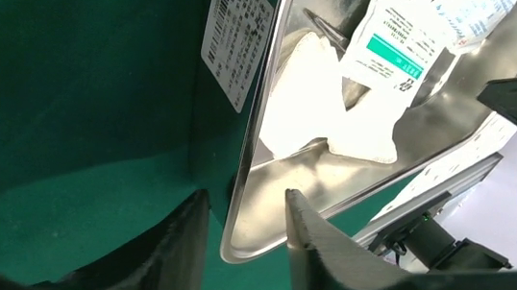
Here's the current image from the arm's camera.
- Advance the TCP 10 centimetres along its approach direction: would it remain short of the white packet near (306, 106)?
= nope
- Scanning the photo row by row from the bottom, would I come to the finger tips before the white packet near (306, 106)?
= yep
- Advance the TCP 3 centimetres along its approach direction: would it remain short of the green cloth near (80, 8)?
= nope
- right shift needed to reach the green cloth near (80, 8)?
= nope
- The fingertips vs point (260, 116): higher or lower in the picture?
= lower
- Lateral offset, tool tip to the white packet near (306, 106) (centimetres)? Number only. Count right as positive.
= 2.7
